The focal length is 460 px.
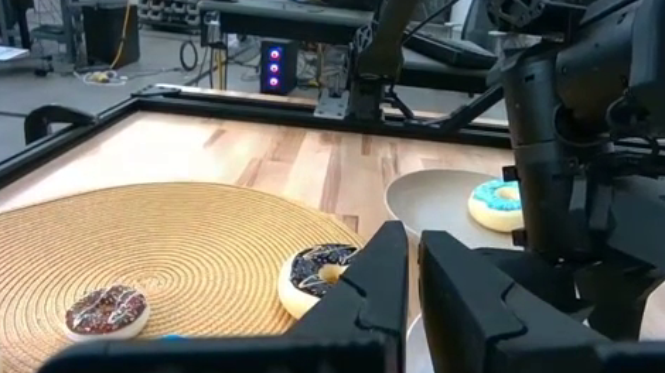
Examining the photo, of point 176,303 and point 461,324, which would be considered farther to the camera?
point 176,303

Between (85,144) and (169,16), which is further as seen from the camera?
(169,16)

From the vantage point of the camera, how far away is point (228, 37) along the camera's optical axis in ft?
4.510

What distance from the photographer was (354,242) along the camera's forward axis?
0.483m

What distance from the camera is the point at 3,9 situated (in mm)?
4114

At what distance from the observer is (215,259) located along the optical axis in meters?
0.428

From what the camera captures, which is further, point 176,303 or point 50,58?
point 50,58

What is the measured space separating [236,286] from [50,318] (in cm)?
12.9

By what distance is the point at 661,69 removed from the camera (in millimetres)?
176

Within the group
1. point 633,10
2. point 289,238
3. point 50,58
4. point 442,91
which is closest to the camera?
point 633,10

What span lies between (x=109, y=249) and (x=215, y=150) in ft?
1.011

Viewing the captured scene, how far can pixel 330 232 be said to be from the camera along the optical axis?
0.487 meters

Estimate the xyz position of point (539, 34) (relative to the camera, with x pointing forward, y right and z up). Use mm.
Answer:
(245, 117, 86)

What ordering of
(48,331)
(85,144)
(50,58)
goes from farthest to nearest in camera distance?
(50,58) → (85,144) → (48,331)

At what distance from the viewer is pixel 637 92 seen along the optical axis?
0.607 feet

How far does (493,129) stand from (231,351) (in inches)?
35.40

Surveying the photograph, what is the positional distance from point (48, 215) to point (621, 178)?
0.498 m

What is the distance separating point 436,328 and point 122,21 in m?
4.819

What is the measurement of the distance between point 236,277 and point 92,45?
15.123 ft

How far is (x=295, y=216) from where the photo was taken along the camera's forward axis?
508mm

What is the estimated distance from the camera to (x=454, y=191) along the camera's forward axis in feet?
1.909

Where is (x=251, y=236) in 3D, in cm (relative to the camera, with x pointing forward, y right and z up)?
(46.7, -7.9, -4.9)

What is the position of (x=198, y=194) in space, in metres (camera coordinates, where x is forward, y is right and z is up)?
(0.537, -0.150, -0.008)
